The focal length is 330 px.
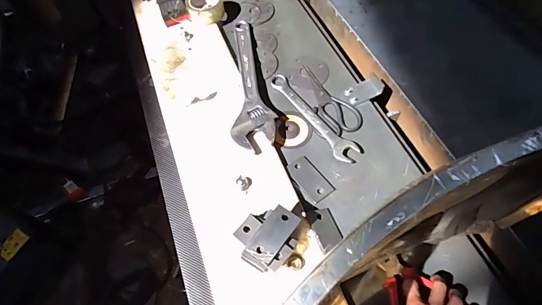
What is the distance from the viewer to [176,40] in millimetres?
879

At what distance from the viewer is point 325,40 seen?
34.61 inches

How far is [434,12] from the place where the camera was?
924 mm

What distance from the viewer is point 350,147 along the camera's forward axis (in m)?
0.718

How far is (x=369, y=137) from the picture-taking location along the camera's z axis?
73.6 cm

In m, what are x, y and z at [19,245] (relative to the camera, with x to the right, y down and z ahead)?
(-0.930, 0.345, 1.186)

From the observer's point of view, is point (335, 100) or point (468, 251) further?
point (335, 100)

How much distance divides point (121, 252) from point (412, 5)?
140.5 cm

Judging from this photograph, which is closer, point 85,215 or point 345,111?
point 345,111

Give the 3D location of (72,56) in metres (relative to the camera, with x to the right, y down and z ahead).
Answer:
(-1.177, -0.571, 1.898)

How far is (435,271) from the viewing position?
0.610 m

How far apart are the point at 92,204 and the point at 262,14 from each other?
116.7 centimetres

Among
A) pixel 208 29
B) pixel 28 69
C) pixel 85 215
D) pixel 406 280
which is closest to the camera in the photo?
pixel 406 280

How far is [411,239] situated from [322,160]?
25.4cm

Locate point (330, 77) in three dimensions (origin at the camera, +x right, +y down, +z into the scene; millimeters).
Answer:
(144, -182, 818)

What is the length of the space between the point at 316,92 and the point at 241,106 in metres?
0.182

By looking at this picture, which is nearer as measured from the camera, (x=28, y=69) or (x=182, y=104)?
(x=182, y=104)

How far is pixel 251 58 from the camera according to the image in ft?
2.757

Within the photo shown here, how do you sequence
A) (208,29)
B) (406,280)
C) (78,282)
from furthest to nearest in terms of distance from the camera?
(78,282)
(208,29)
(406,280)

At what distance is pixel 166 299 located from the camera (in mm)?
1316

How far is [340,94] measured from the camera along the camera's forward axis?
2.597ft

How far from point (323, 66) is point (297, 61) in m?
0.069

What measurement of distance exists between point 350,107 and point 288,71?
0.599ft
